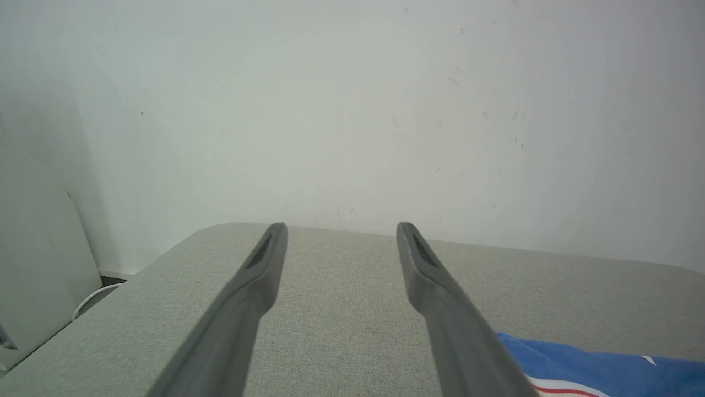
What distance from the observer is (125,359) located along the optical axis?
0.887 feet

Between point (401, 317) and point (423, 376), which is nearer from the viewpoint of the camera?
point (423, 376)

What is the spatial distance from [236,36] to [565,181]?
0.830 m

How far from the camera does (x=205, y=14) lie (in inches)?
23.02

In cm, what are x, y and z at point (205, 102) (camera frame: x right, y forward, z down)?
(-35.1, 65.2, -21.4)

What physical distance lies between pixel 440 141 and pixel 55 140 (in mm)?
1057

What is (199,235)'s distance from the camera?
1.785 ft

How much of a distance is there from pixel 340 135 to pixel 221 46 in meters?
0.332

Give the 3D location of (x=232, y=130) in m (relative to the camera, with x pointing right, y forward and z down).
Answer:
(-0.291, 0.671, -0.151)

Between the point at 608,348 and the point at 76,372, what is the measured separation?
0.564 metres

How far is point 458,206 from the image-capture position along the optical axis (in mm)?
680

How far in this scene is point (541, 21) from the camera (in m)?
0.532

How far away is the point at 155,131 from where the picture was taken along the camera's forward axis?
69.1 centimetres

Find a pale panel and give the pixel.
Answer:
[33,265]

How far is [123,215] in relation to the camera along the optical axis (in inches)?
31.52

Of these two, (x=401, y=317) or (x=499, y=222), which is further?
(x=499, y=222)

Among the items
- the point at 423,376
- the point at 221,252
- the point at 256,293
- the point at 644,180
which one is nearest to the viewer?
the point at 256,293

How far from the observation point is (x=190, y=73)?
63.1cm
